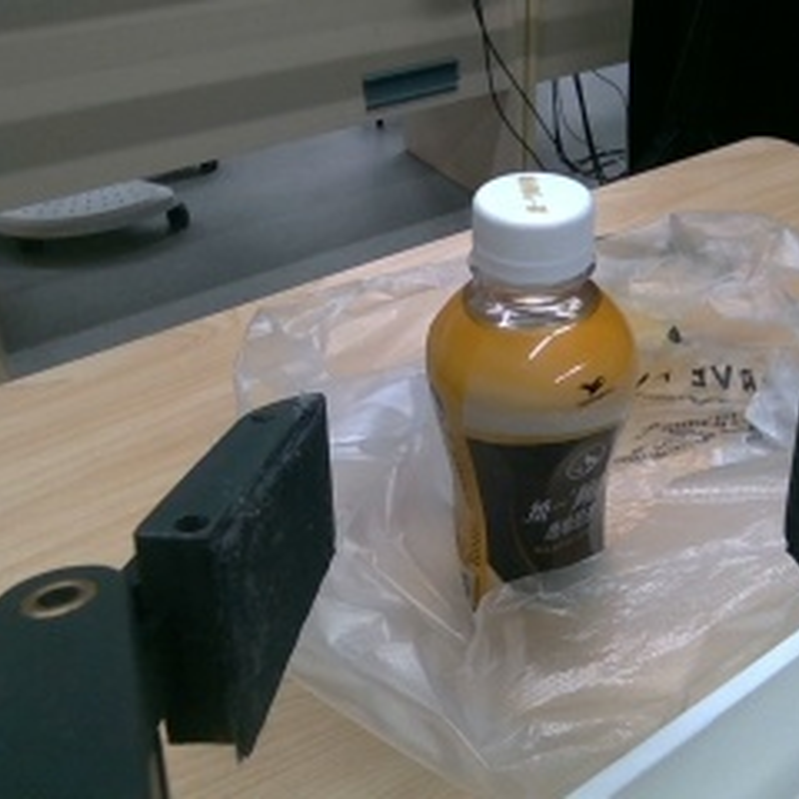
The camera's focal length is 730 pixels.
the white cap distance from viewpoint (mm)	169
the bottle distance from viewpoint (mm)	179
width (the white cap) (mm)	27
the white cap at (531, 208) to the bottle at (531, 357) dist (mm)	36
